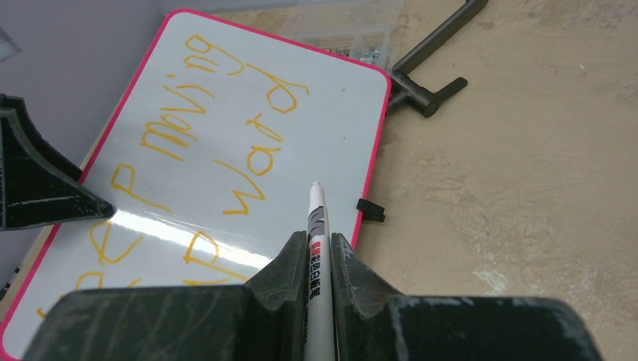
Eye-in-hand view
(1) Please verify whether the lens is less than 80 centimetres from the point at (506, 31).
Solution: yep
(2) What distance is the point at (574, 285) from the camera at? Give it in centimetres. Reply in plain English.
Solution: Relative to the camera, the point at (574, 285) sits at a depth of 31 centimetres.
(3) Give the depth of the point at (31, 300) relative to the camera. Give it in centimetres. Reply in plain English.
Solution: The point at (31, 300) sits 30 centimetres from the camera.
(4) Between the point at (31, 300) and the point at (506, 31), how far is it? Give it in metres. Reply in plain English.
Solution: distance from the point at (506, 31) to the point at (31, 300) is roughly 0.62 metres
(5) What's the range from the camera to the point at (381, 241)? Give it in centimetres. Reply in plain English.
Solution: Seen from the camera, the point at (381, 241) lies at a depth of 39 centimetres.
